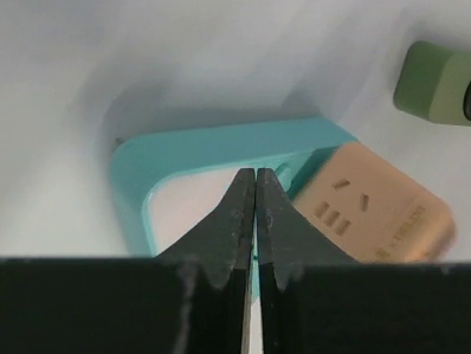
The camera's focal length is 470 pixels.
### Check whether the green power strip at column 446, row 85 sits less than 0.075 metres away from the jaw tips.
no

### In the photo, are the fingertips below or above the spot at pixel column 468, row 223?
above

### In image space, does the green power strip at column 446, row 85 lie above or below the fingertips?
above

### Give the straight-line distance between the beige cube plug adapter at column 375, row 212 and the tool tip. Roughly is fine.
3 inches

